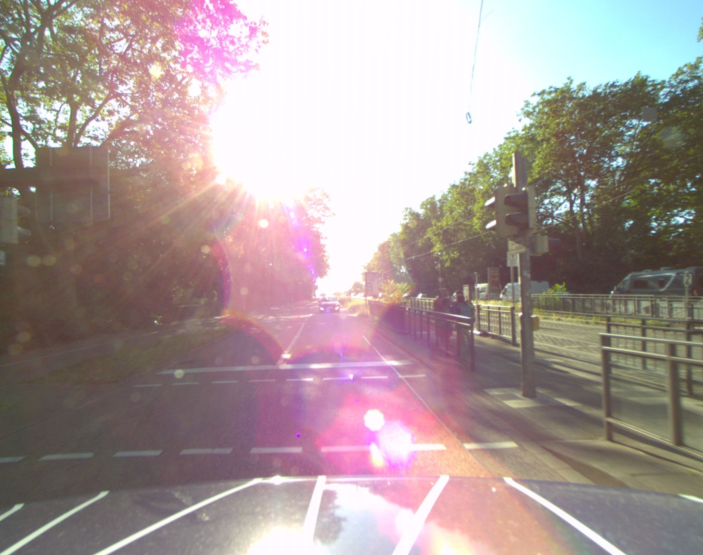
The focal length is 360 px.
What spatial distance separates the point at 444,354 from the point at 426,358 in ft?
1.96

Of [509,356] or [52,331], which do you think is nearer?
[509,356]

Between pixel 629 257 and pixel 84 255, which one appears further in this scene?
pixel 629 257

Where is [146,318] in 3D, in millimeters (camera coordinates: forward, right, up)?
(18037, -10801, -2163)

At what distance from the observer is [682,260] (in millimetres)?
32218

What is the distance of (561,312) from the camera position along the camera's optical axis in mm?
22279

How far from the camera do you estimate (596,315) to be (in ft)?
54.8

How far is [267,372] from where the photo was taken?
7.93 meters

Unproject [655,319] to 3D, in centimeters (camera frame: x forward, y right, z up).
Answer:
(1381, 1072, -155)

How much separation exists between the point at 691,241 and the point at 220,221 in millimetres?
33382

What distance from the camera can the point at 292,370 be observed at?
8.09 meters

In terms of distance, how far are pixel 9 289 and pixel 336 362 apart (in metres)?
14.3

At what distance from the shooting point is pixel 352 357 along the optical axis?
989 cm

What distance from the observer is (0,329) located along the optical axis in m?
9.50

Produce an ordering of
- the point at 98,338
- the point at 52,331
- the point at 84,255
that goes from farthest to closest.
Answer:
the point at 84,255 > the point at 98,338 > the point at 52,331

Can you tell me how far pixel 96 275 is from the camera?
1525cm

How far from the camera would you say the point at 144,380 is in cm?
739

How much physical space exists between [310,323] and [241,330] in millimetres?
4379

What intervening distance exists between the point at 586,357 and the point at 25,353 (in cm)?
1585

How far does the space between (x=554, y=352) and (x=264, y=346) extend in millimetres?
8624

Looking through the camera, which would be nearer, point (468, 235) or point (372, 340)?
point (372, 340)

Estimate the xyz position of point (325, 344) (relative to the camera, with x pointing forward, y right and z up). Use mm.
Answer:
(11969, -941, -2264)

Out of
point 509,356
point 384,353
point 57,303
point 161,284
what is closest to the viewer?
point 509,356
